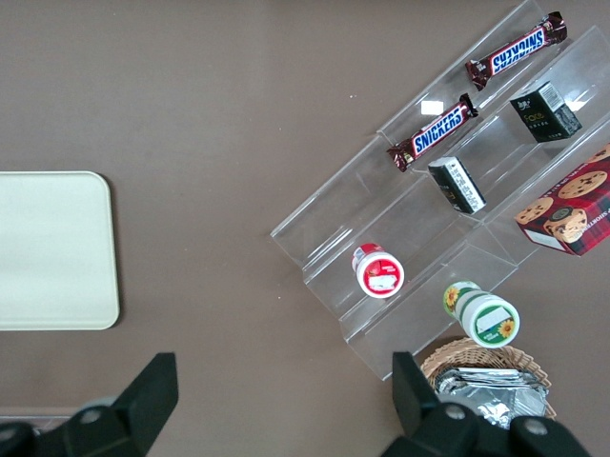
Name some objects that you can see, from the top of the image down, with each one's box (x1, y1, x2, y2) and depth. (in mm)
1. clear plastic organizer: [272, 0, 571, 268], 597 mm
2. clear plastic organizer: [272, 28, 610, 379], 607 mm
3. chocolate candy bar: [387, 93, 478, 172], 516 mm
4. chocolate candy bar: [428, 157, 486, 214], 429 mm
5. white red bottle: [352, 243, 405, 299], 406 mm
6. white green bottle: [443, 281, 520, 348], 374 mm
7. round wicker basket: [421, 338, 557, 419], 616 mm

